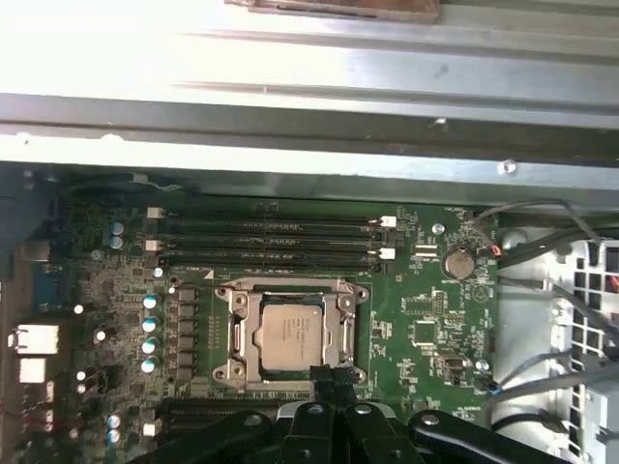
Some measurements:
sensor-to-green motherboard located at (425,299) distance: 0.269m
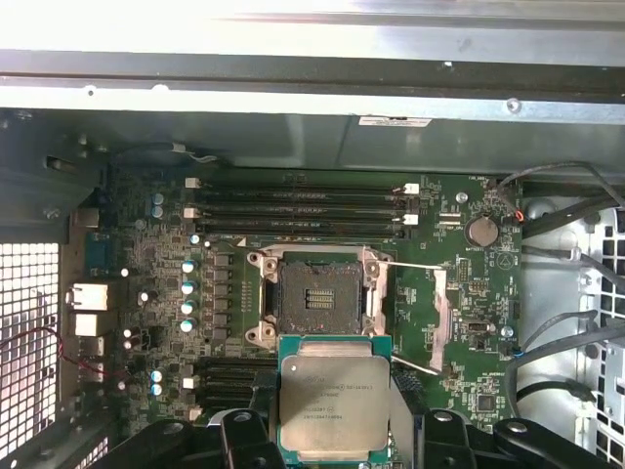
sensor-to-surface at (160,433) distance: 0.098m
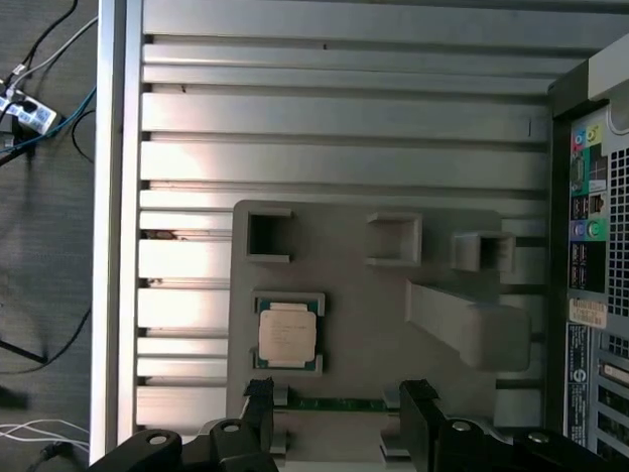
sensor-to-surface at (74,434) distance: 1.129m
